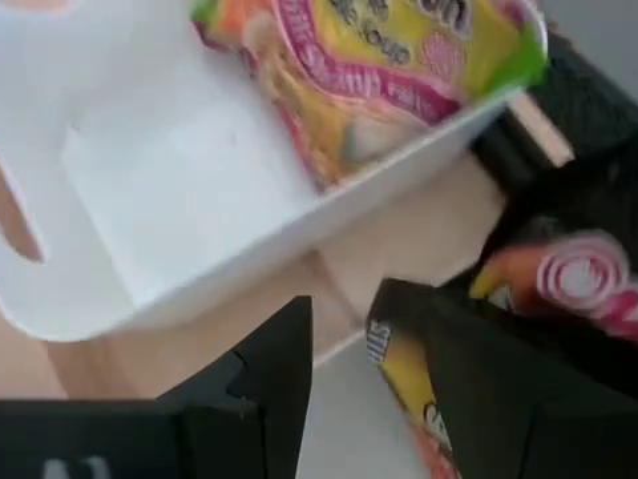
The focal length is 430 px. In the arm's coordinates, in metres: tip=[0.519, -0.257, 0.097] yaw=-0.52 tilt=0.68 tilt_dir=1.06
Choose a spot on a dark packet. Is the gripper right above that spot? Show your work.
Dark packet: at (564, 306)
Going straight down, the gripper lands at: (353, 348)
Error right in the picture ≈ 0.050 m
Error up in the picture ≈ 0.002 m
Picture right, in the arm's axes = (cos(yaw), sin(yaw)) = (cos(-0.52), sin(-0.52)) = (0.868, -0.497)
Picture up, in the arm's axes = (-sin(yaw), cos(yaw)) = (0.497, 0.868)
Move = error right × picture right + error up × picture up = 0.050 × (0.868, -0.497) + 0.002 × (0.497, 0.868) = (0.044, -0.023) m
Goal = tip + move = (0.519, -0.257) + (0.044, -0.023) = (0.563, -0.280) m
Distance to move = √(0.044² + (-0.023)²) = 0.050 m
Lined up (within 0.02 m)? 0.050 ≥ 0.02, so no
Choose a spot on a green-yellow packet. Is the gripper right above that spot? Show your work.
Green-yellow packet: at (363, 67)
Going straight down, the gripper lands at: (353, 348)
Error right in the picture ≈ 0.003 m
Error up in the picture ≈ 0.100 m
Picture right, in the arm's axes = (cos(yaw), sin(yaw)) = (cos(-0.52), sin(-0.52)) = (0.868, -0.497)
Picture up, in the arm's axes = (-sin(yaw), cos(yaw)) = (0.497, 0.868)
Move = error right × picture right + error up × picture up = 0.003 × (0.868, -0.497) + 0.100 × (0.497, 0.868) = (0.052, 0.085) m
Goal = tip + move = (0.519, -0.257) + (0.052, 0.085) = (0.571, -0.172) m
Distance to move = √(0.052² + 0.085²) = 0.100 m
Lined up (within 0.02 m)? 0.100 ≥ 0.02, so no
